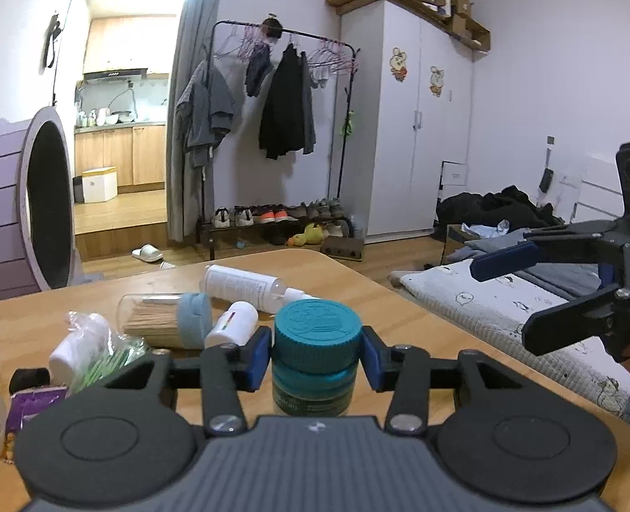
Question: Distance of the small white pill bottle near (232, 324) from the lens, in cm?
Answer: 23.9 cm

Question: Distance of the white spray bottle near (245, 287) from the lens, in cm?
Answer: 31.4 cm

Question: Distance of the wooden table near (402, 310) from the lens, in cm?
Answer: 35.0 cm

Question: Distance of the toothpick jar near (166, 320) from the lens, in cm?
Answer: 23.0 cm

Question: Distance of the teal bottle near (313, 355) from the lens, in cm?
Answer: 13.0 cm

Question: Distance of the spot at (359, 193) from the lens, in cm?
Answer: 214.2 cm

